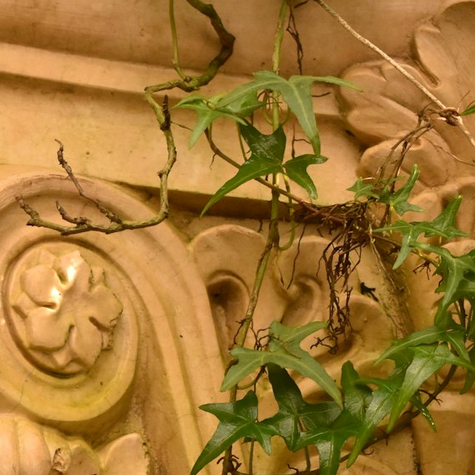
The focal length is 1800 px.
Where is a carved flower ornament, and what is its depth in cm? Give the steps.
Location: (64, 312)
Edges: (54, 252), (74, 373)
Size in pixels = sqrt((74 - 54)**2 + (373 - 252)**2) = 123 px
True size ~ 5.9 cm
Distance = focal length * true size / size in pixels = 1800 * 5.9 / 123 = 86.3 cm
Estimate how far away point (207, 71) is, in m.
0.908
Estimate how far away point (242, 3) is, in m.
0.909
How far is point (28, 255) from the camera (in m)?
0.884
